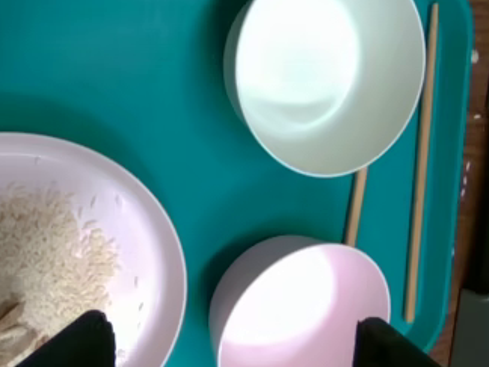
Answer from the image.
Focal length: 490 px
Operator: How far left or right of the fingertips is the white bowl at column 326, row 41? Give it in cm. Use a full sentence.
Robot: The side-to-side move that centers the gripper on the white bowl at column 326, row 41 is 5.6 cm right.
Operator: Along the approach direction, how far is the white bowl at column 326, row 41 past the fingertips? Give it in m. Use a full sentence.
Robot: Along the tool axis, the white bowl at column 326, row 41 sits beyond the tool tip by 0.233 m.
